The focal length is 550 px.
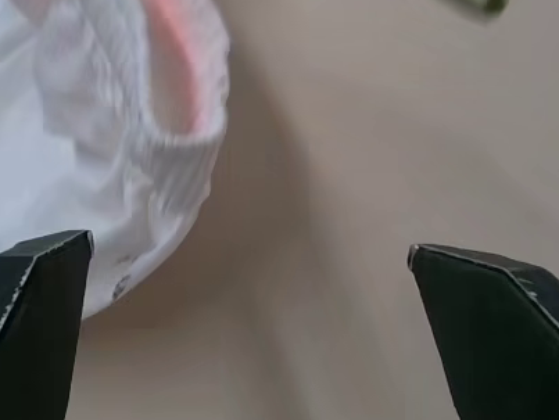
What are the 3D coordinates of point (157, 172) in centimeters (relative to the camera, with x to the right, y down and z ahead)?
(-2.8, -0.8, 12.2)

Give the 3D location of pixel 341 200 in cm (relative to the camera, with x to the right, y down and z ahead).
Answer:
(2.1, -0.3, 19.8)

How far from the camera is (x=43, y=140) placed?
250 mm

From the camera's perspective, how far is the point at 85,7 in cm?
14.1

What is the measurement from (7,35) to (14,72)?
0.100ft

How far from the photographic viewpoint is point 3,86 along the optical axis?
279 millimetres

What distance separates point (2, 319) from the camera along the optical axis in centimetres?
6.0

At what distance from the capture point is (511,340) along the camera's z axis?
7.5 centimetres

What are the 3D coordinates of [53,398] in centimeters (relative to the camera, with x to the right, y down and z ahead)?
(-3.1, 2.6, 7.2)

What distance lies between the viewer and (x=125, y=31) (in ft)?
0.439

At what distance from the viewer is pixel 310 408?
158 mm

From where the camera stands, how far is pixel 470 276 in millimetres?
86

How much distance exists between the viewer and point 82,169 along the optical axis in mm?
195

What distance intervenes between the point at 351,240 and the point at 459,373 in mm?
102
